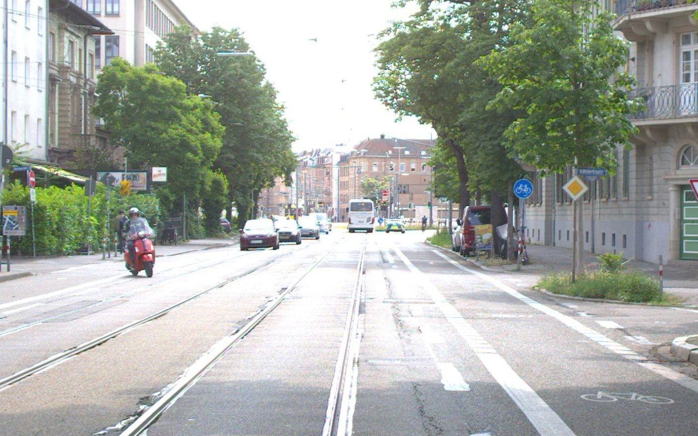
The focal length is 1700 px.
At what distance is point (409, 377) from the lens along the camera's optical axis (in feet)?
52.7

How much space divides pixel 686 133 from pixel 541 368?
3606 centimetres

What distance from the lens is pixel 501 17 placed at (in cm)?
6142

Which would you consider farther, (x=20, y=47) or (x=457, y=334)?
(x=20, y=47)

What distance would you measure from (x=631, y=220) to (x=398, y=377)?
44.4m

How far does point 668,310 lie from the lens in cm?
2894

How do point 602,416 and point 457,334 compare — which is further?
point 457,334

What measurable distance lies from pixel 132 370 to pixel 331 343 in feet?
14.1

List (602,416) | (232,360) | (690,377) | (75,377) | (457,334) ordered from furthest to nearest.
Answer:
(457,334), (232,360), (690,377), (75,377), (602,416)

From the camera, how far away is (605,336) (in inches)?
898

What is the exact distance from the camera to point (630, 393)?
49.2 ft

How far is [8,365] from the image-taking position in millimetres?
17035

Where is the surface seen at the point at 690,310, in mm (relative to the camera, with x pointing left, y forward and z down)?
(-5831, 28842, 1570)

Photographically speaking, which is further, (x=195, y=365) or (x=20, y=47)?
(x=20, y=47)

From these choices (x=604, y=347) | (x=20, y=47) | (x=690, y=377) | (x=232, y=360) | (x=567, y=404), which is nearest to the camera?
(x=567, y=404)

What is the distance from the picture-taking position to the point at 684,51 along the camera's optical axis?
171 ft

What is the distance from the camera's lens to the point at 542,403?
14.0m

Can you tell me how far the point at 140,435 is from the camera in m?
11.6

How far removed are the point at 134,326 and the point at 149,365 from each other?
607 cm

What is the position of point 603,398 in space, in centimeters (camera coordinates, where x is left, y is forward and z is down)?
(-219, 1458, 155)

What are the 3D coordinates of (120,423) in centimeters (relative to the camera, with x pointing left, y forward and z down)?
(167, 1243, 149)

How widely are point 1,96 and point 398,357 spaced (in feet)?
197

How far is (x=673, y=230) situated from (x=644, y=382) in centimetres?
3715
